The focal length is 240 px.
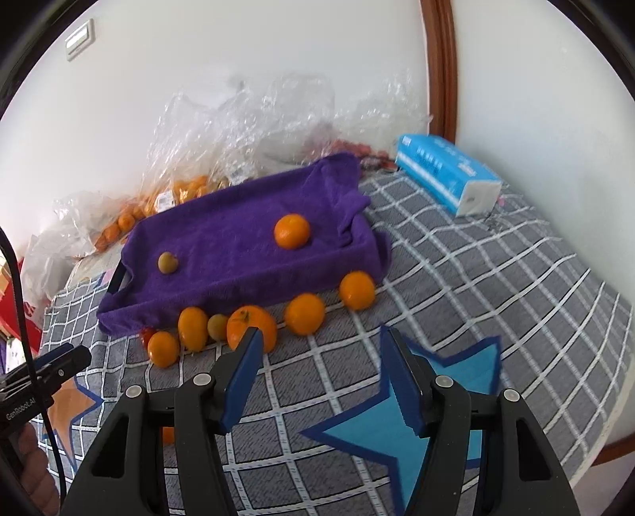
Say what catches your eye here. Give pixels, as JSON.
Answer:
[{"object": "white wall switch plate", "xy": [80, 40]}]

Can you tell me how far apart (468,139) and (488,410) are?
1.983 ft

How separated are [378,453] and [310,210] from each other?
28.1cm

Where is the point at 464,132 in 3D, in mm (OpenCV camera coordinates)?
(344, -333, 449)

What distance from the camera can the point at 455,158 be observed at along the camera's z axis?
0.878ft

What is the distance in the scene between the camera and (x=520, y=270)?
204 millimetres

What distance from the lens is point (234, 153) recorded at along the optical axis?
1.160 ft

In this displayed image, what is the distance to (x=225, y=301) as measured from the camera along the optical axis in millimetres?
212

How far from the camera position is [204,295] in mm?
205

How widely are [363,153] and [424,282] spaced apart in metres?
0.283

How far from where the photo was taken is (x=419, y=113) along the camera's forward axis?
377 millimetres

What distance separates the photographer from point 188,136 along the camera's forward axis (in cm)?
35.7

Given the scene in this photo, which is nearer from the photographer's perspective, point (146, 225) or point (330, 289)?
point (330, 289)

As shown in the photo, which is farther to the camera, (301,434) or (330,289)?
(330,289)

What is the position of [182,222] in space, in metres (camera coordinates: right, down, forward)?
(-0.222, -0.076, 0.339)

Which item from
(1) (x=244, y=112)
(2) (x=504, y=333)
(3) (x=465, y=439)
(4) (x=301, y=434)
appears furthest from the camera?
(1) (x=244, y=112)

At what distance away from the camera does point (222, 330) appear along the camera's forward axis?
197 mm

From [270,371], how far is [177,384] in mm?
91
